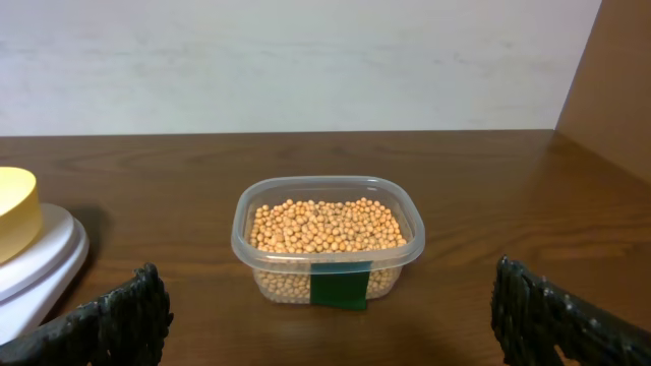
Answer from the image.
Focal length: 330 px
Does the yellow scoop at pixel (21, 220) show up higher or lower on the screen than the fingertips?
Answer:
The yellow scoop at pixel (21, 220) is higher in the picture.
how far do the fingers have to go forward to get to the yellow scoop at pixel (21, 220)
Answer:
That'd be 160 mm.
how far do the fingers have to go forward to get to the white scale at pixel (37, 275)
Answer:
That'd be 140 mm.
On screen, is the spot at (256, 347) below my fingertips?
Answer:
Yes.
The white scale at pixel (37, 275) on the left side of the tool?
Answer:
Yes
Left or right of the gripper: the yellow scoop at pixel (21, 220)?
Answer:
Should be left.
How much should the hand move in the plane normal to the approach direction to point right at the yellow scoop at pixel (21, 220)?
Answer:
Go 250 mm left and 71 mm down.
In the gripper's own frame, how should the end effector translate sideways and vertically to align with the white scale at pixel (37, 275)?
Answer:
You'd move 236 mm left and 111 mm down.
